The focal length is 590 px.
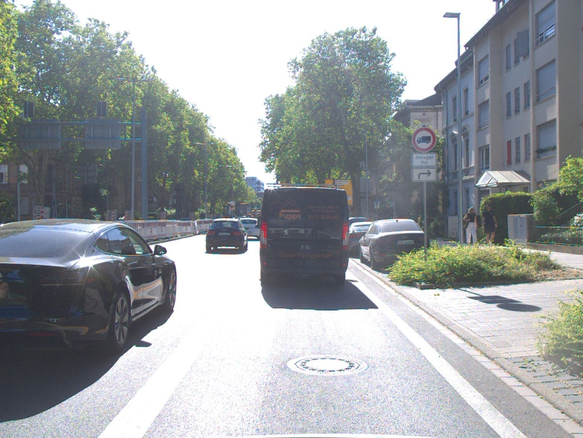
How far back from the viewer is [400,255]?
15320 millimetres

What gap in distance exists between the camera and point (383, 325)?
8358 mm

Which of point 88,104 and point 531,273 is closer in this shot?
point 531,273

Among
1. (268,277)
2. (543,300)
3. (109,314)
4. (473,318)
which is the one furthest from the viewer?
(268,277)

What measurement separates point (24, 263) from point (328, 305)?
590 centimetres

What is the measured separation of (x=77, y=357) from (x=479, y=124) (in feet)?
125

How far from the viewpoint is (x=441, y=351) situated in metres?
6.81

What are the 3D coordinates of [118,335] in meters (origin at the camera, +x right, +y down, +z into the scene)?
(-1.90, 1.21, 6.50)

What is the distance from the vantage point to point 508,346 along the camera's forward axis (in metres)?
6.91

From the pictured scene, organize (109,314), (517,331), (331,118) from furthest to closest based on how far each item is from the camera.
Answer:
(331,118) > (517,331) > (109,314)

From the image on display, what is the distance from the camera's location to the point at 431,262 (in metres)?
13.8

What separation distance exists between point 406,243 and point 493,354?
10.8 meters

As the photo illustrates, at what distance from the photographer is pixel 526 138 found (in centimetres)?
3380

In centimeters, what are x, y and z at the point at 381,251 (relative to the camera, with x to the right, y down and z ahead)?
(266, 91, 1727)

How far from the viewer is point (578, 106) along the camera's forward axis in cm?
2768

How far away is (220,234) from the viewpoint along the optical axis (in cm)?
2552

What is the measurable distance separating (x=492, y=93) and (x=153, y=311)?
33607mm

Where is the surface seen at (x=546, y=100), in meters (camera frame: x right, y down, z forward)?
(12.90, -5.69, 29.40)

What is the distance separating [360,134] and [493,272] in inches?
1612

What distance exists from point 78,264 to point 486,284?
9.20 meters

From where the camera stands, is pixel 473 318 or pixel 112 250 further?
pixel 473 318

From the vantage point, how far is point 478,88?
39853 mm

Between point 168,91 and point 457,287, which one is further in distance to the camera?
point 168,91
